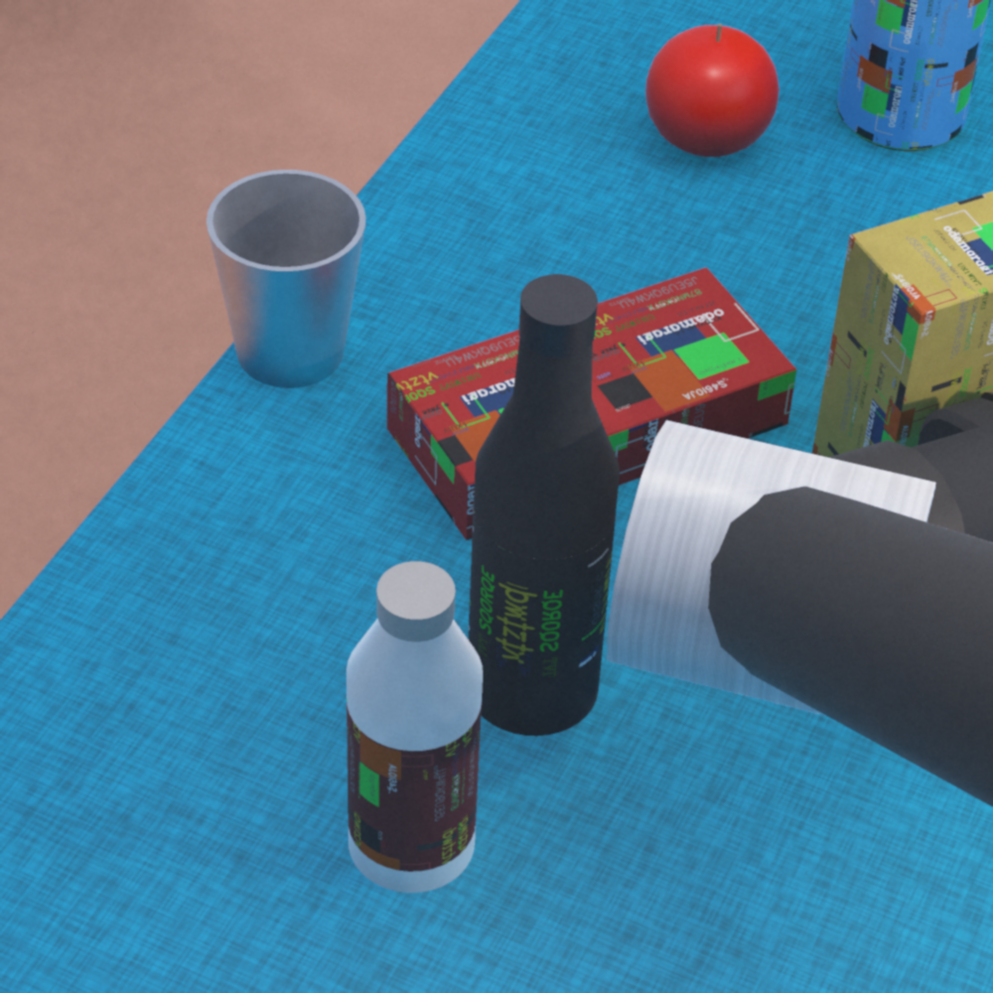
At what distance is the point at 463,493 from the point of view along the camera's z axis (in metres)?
1.200

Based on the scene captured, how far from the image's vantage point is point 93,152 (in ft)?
9.410

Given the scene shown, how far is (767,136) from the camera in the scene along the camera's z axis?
56.91 inches

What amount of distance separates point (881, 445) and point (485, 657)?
0.645 feet

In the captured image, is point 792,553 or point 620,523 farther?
point 620,523

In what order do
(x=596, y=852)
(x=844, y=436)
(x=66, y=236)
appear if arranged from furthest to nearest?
(x=66, y=236)
(x=844, y=436)
(x=596, y=852)

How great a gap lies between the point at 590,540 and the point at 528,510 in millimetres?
34

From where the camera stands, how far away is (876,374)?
1.155 m

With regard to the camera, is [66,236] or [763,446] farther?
[66,236]

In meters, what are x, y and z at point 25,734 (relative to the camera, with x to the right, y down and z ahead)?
(-0.208, 0.105, 1.127)

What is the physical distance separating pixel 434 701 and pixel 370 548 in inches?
8.99

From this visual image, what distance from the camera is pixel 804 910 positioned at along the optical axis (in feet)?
3.529

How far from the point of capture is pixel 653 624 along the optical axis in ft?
3.275

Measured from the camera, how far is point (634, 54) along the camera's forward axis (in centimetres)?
149.6

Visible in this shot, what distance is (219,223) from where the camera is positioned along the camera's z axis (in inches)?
49.44

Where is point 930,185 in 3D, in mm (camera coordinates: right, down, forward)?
(241, -173, 1420)

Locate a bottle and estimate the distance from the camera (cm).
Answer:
[413, 735], 100.0 cm

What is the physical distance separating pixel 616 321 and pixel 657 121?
18.3 centimetres
